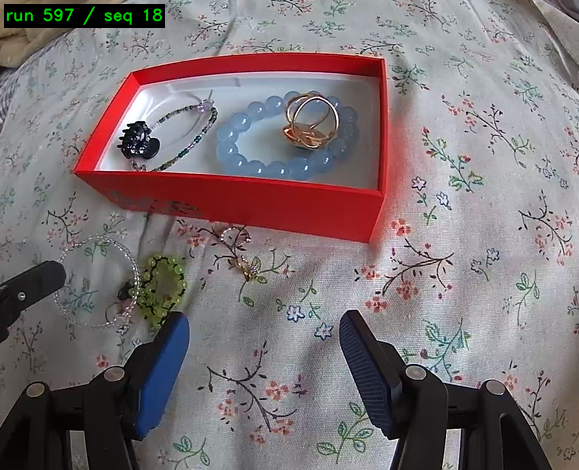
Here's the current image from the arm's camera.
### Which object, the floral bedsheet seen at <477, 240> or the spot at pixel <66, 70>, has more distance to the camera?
spot at pixel <66, 70>

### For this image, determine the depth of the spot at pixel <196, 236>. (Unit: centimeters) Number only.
17

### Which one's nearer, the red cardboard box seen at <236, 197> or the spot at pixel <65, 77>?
red cardboard box seen at <236, 197>

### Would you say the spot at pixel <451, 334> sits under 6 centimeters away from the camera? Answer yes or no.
no

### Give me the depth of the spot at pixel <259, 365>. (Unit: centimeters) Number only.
14

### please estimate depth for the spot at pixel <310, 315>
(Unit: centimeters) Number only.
15

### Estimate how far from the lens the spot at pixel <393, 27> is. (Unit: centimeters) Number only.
25

